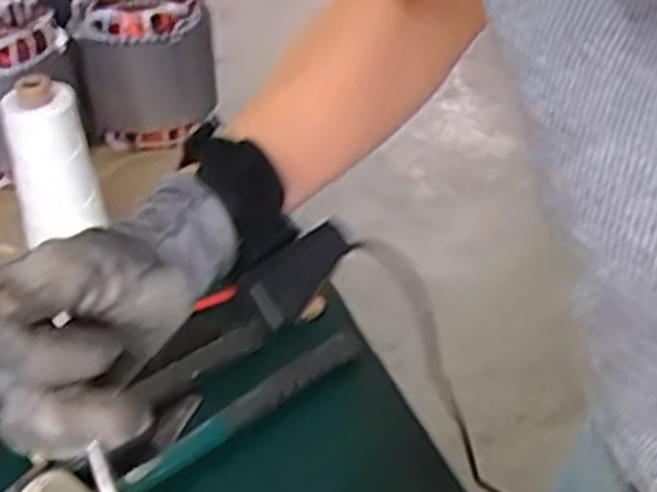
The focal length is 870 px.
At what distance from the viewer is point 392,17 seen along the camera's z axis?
17.35 inches

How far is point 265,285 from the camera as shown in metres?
0.403

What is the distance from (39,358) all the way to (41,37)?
630 millimetres

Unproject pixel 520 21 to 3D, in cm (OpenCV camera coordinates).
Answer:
(5.4, -6.4, 25.1)

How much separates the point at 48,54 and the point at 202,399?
40.5 centimetres

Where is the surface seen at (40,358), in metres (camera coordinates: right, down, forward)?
(-0.101, 0.039, 0.300)

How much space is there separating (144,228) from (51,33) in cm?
56.8

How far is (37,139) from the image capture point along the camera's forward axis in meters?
0.738

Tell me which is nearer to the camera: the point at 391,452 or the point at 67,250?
the point at 67,250

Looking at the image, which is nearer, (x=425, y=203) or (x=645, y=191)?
(x=645, y=191)

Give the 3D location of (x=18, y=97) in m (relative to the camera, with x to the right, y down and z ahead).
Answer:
(-0.259, -0.124, 0.721)

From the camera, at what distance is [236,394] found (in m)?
0.651

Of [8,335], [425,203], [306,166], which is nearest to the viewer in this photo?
[8,335]

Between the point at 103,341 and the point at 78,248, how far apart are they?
36 mm

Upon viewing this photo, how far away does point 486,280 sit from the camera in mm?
1923

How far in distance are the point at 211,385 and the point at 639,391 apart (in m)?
0.424

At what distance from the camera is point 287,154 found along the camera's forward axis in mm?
419

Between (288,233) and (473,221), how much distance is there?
155.4cm

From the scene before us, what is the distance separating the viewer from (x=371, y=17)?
0.444 m

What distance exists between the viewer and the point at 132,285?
337 mm

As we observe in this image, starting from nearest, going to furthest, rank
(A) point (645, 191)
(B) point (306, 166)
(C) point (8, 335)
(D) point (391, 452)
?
(A) point (645, 191) → (C) point (8, 335) → (B) point (306, 166) → (D) point (391, 452)

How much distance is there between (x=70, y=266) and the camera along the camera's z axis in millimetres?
305
